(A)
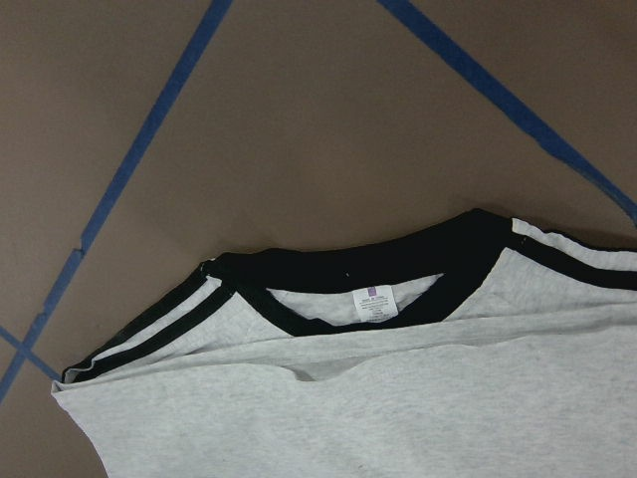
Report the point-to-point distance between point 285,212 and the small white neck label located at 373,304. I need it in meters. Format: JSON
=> {"result_m": 0.081}
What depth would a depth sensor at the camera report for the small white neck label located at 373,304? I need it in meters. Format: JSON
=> {"result_m": 0.293}
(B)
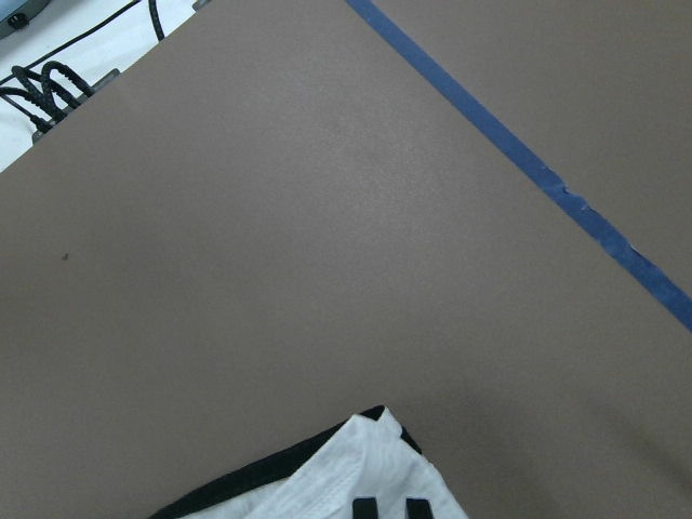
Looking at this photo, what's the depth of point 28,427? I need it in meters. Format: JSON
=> {"result_m": 0.252}
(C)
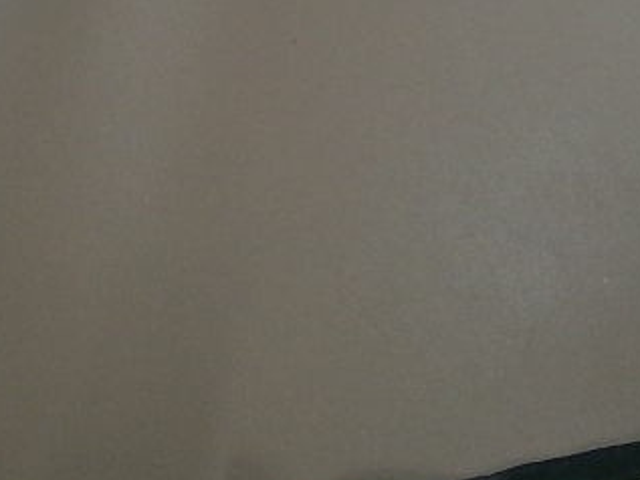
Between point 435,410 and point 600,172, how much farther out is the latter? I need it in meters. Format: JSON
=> {"result_m": 0.055}
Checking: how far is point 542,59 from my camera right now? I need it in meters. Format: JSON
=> {"result_m": 0.327}
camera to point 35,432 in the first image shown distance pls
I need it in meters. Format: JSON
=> {"result_m": 0.420}
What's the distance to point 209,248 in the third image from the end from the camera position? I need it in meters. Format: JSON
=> {"result_m": 0.311}
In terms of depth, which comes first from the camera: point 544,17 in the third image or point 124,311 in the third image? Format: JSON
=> {"result": "point 124,311 in the third image"}
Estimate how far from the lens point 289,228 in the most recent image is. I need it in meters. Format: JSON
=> {"result_m": 0.270}
